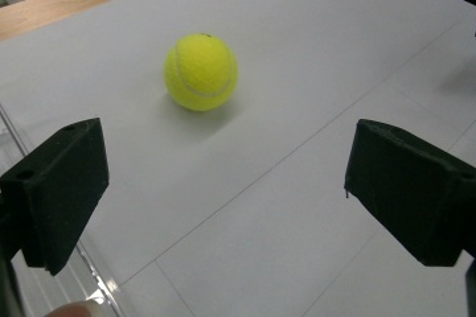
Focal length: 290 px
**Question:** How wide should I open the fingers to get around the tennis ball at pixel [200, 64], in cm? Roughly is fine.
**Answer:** 6 cm

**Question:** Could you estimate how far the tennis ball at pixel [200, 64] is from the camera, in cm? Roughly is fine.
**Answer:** 23 cm

